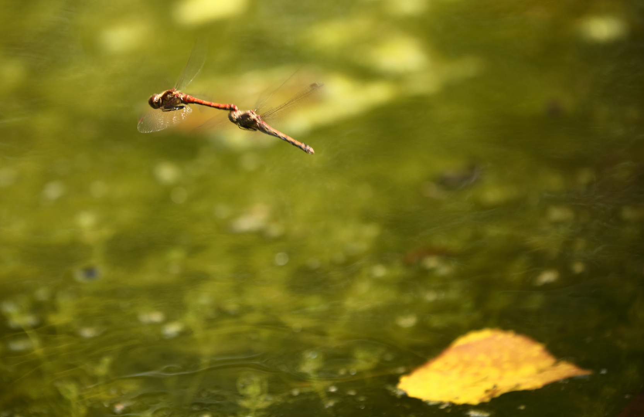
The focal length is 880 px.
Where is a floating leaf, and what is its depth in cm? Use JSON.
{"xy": [487, 369], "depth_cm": 29.2}
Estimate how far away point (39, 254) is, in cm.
35.3
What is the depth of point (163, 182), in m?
0.387
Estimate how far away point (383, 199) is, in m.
0.373
